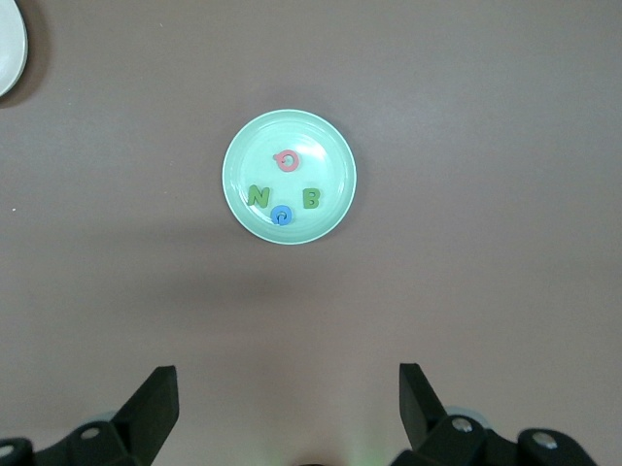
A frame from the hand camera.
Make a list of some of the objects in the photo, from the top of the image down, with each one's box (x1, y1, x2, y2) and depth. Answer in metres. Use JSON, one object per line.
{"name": "mint green plate", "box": [223, 110, 357, 245], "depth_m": 0.577}
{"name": "green letter n", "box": [248, 184, 270, 208], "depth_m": 0.581}

